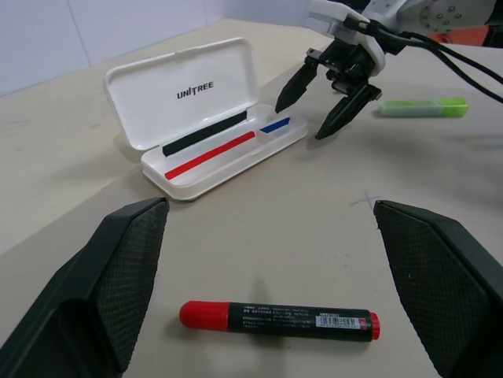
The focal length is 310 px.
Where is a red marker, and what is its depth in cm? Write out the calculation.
Pixel: (228, 316)
Edge pixels: (179, 315), (380, 326)
Size in pixels = sqrt((380 - 179)^2 + (326 - 315)^2) = 201 px
Actual size ≈ 11.1 cm
Depth = focal length * actual size / size in pixels = 310 * 11.1 / 201 = 17.1 cm
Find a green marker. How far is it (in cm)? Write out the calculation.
Pixel: (454, 106)
Edge pixels: (380, 107), (468, 107)
Size in pixels = 468 - 380 = 88 px
Actual size ≈ 10.0 cm
Depth = focal length * actual size / size in pixels = 310 * 10.0 / 88 = 35.2 cm
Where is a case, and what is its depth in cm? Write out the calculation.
Pixel: (185, 106)
Edge pixels: (172, 53), (239, 172)
Size in pixels = sqrt((239 - 172)^2 + (172 - 53)^2) = 137 px
Actual size ≈ 13.1 cm
Depth = focal length * actual size / size in pixels = 310 * 13.1 / 137 = 29.6 cm
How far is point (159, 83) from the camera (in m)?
0.298
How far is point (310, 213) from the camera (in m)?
0.261
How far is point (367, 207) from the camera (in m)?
0.262
